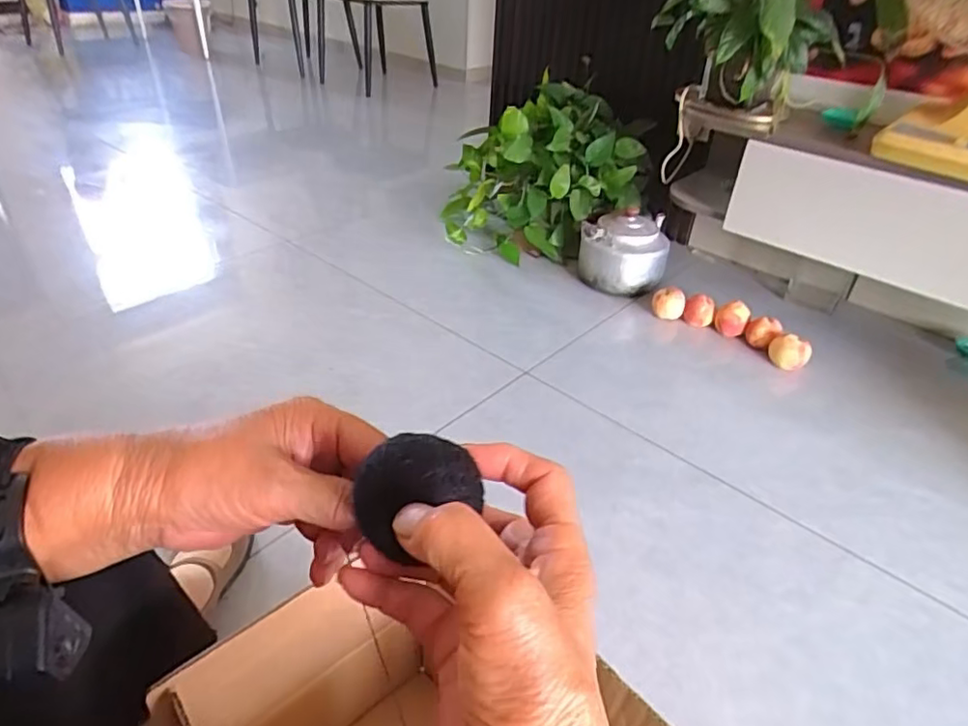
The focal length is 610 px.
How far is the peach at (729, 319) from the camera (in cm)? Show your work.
Edge pixels: (713, 319), (749, 319)
True size ~ 7.9 cm
Apparent size = 749 - 713 = 36 px
Depth = focal length * true size / apparent size = 610 * 7.9 / 36 = 133.9 cm
